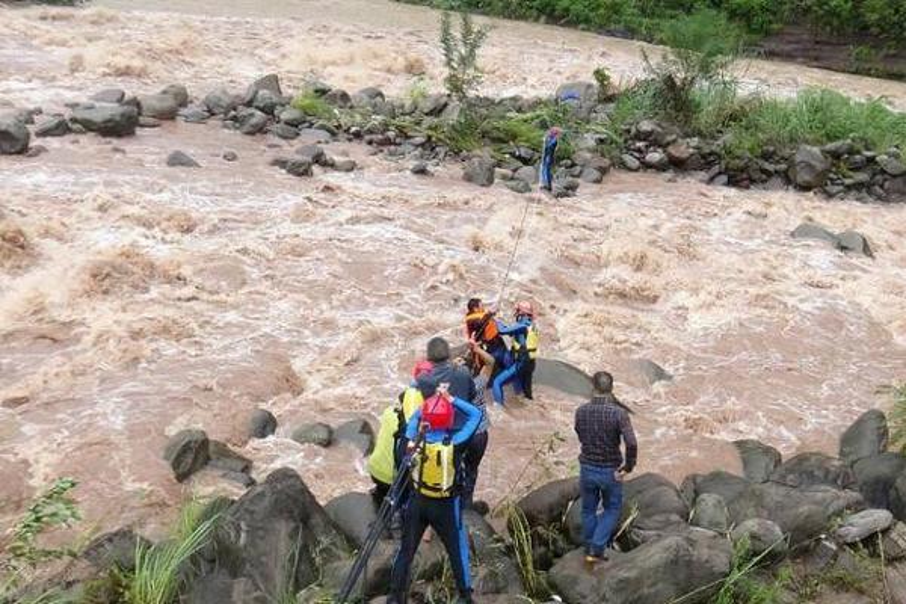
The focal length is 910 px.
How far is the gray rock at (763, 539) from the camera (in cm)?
578.9
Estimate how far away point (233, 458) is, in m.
7.492
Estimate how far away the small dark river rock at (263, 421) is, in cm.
813.3
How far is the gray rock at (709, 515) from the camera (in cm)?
626.6
